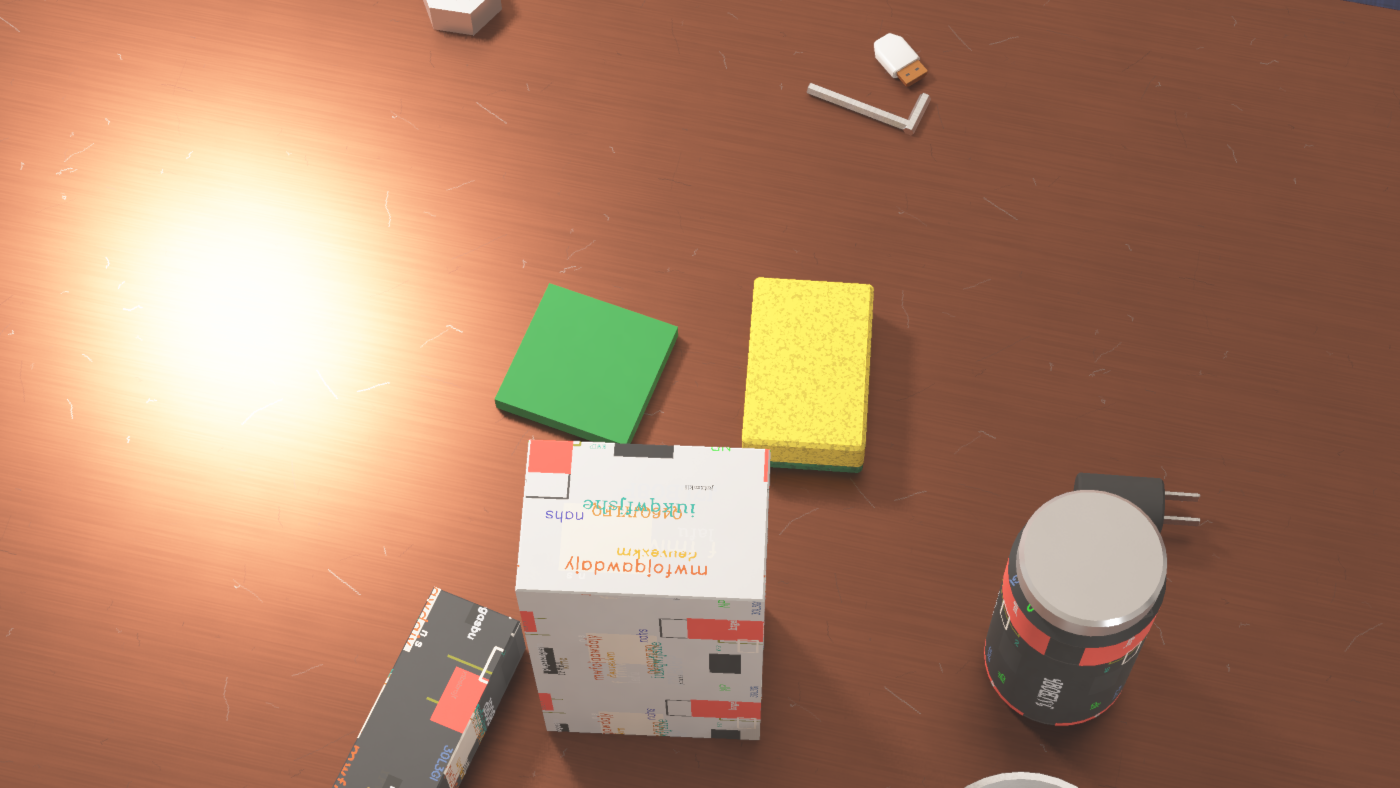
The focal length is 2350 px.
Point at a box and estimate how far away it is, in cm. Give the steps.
Pixel: (645, 586)
Endpoints: (516, 584), (764, 594)
Size in the image = sqrt((764 - 516)^2 + (594 - 584)^2) = 248 px
Actual size: about 9.8 cm
Depth = focal length * actual size / size in the image = 2350 * 9.8 / 248 = 92.9 cm
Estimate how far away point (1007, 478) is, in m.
1.143
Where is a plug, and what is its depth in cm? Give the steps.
Pixel: (899, 59)
Endpoints: (881, 38), (917, 80)
Size in the image = sqrt((917 - 881)^2 + (80 - 38)^2) = 55 px
Actual size: about 3.0 cm
Depth = focal length * actual size / size in the image = 2350 * 3.0 / 55 = 128.2 cm
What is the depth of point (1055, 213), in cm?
120.7
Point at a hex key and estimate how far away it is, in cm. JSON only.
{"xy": [873, 111], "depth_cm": 122.9}
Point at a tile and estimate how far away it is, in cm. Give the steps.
Pixel: (586, 367)
Endpoints: (521, 344), (653, 390)
Size in the image = sqrt((653 - 521)^2 + (390 - 344)^2) = 140 px
Actual size: about 7.0 cm
Depth = focal length * actual size / size in the image = 2350 * 7.0 / 140 = 117.5 cm
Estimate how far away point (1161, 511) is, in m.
1.108
